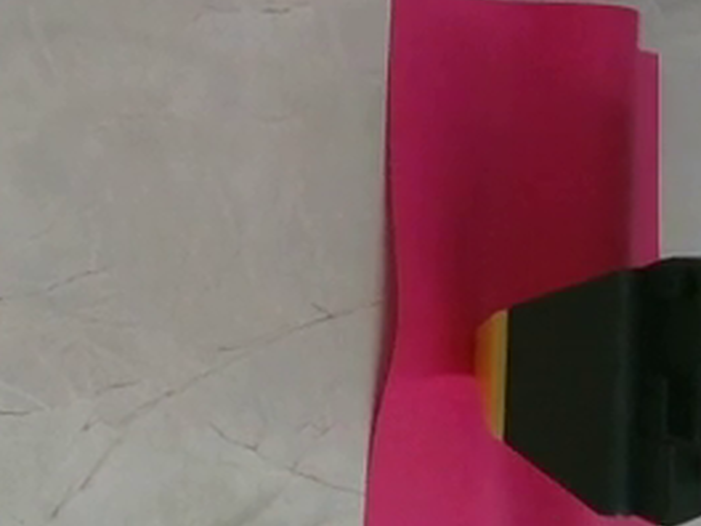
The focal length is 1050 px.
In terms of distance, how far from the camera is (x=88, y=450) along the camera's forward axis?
22.5 cm

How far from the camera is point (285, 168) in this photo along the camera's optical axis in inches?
10.34

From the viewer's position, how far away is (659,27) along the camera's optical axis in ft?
1.315

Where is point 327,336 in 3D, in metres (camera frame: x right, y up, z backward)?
(-0.006, -0.019, -0.277)

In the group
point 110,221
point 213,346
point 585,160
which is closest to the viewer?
point 110,221

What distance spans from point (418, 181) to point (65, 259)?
0.383ft

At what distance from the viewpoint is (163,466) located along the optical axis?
24.0 centimetres

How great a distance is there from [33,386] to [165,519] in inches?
1.91

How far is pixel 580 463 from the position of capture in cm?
27.1

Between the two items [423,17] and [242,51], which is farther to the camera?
[423,17]

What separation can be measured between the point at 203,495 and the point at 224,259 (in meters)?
0.055

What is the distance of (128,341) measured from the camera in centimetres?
23.1

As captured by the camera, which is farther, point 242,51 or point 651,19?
point 651,19

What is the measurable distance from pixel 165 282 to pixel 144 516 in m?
0.052

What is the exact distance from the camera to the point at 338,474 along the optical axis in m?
0.282

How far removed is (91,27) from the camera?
8.60 inches

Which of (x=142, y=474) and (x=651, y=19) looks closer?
(x=142, y=474)

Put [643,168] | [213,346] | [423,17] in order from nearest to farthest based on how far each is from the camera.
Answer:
[213,346] < [423,17] < [643,168]

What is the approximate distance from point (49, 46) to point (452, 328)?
0.152 metres

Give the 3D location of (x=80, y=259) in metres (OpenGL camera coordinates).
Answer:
(-0.058, 0.001, -0.221)

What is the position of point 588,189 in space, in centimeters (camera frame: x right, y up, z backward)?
(7.8, 2.5, -35.5)

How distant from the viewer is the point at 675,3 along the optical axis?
16.11 inches

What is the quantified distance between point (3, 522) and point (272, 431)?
7.4cm
